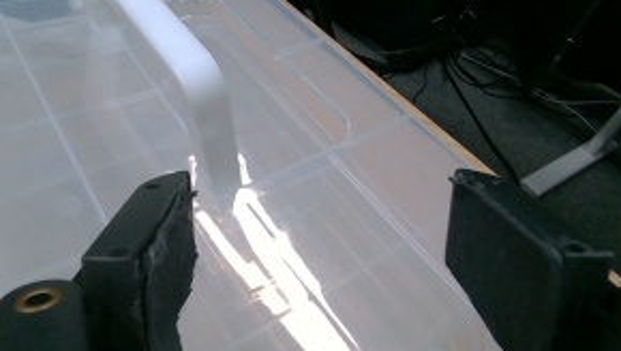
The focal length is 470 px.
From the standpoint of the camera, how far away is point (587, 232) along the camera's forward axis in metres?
1.35

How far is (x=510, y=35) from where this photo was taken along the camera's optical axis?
1875 millimetres

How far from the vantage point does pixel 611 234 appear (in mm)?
1366

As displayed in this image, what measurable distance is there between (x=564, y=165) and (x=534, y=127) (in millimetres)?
201

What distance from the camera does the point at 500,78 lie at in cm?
180.5

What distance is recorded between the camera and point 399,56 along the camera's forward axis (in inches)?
65.06

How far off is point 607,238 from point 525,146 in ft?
1.19

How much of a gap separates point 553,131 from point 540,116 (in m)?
0.08

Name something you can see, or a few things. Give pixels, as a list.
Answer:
- white handle [150,41]

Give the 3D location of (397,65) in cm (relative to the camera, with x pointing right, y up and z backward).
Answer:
(30.4, 39.1, -166.3)

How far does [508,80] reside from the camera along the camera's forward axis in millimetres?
1794

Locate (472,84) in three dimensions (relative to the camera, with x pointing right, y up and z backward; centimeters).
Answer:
(59.2, 33.6, -174.5)

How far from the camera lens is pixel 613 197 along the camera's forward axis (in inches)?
57.86

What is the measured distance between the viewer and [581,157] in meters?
1.54
